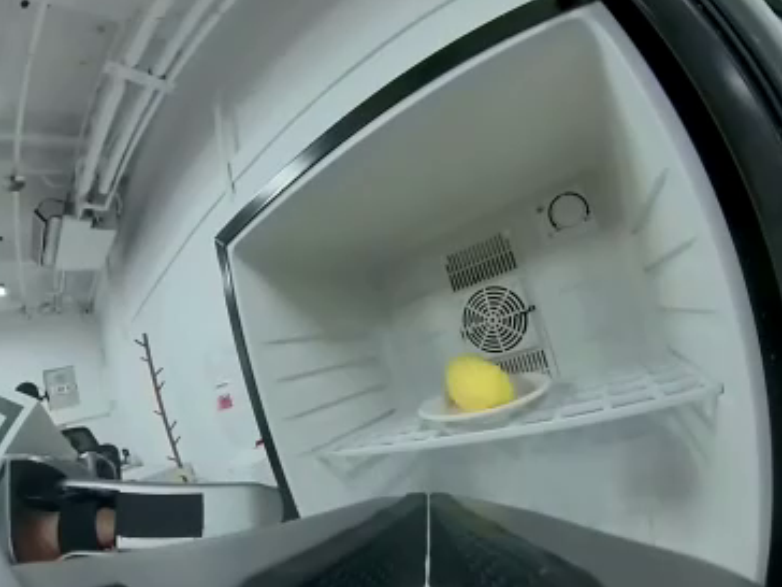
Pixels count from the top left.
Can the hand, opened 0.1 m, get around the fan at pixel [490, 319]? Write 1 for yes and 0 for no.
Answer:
1
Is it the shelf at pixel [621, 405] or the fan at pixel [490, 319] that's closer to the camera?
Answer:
The shelf.
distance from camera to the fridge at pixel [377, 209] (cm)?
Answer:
Around 31.7 cm.
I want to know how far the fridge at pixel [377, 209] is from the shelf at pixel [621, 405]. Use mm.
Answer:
Around 280 mm.
